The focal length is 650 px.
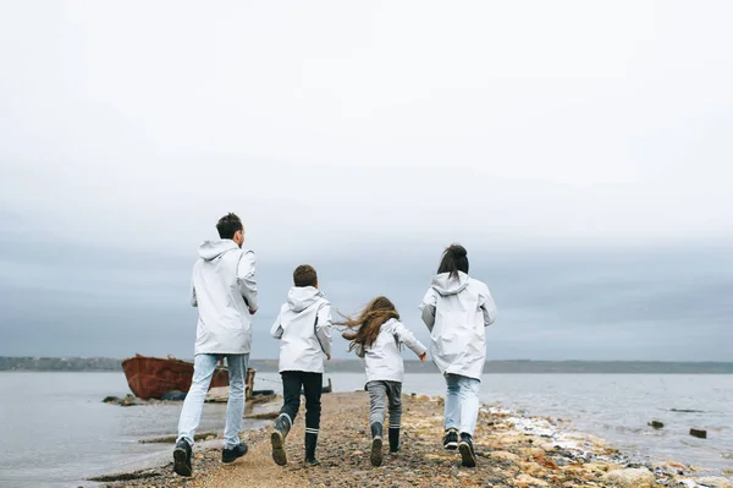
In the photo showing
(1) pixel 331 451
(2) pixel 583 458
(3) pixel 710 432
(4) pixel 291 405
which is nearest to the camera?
(4) pixel 291 405

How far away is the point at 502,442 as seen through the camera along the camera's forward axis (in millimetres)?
11398

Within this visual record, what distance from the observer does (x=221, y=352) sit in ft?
21.5

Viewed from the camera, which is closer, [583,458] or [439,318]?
[439,318]

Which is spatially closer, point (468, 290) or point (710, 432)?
point (468, 290)

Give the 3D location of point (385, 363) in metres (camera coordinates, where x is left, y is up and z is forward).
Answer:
(-0.22, -1.38, 7.50)

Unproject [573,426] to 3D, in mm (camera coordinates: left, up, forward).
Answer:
(-6187, -5439, 19438)

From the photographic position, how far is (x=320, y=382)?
23.4ft

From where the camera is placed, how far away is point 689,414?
27.9 metres

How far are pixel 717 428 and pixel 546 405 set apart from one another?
1129 centimetres

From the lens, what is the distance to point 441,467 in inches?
280

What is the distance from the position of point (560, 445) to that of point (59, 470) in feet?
29.8

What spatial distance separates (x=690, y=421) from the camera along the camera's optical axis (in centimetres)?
2378

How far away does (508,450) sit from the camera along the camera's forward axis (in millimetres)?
9703

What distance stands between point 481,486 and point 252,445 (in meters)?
4.20

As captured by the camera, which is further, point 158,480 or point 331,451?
point 331,451

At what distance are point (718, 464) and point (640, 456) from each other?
4.83 feet

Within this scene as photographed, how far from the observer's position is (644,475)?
823cm

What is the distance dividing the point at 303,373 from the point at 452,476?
189 cm

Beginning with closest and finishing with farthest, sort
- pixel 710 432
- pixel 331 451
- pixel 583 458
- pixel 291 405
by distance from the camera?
1. pixel 291 405
2. pixel 331 451
3. pixel 583 458
4. pixel 710 432

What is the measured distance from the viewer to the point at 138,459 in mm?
11023

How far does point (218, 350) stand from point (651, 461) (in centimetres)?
924

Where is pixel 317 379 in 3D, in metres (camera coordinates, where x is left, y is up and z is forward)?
(0.54, -1.48, 7.10)
